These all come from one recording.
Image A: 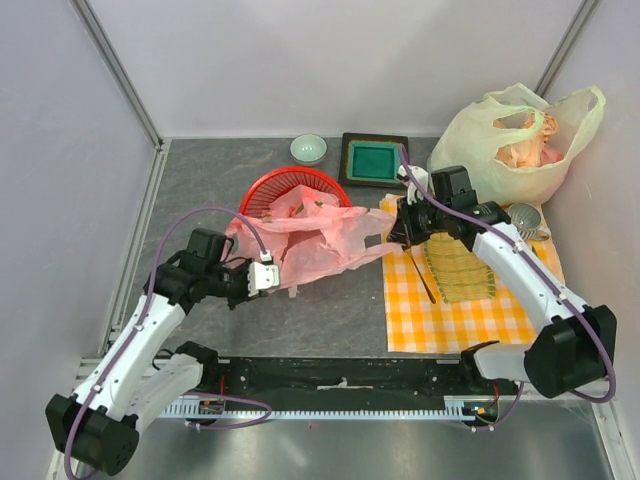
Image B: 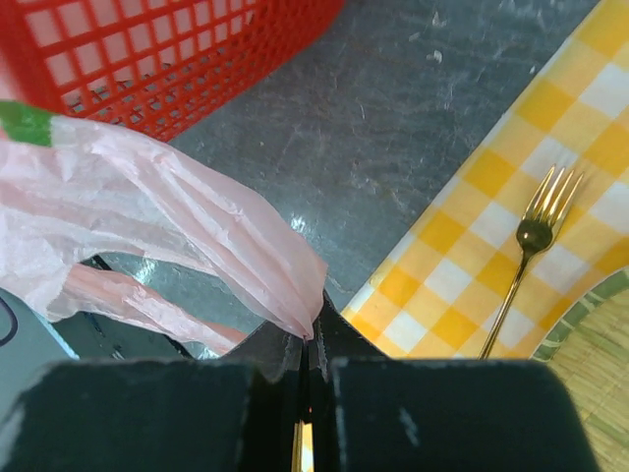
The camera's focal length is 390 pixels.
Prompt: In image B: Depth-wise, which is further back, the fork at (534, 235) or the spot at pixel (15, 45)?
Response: fork at (534, 235)

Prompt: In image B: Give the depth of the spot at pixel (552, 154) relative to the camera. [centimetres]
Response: 24.8

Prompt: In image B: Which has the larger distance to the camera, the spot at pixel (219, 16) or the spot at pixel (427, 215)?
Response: spot at pixel (427, 215)

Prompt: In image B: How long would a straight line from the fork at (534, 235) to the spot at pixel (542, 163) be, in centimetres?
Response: 4.8

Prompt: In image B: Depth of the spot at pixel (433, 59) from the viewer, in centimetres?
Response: 27.7

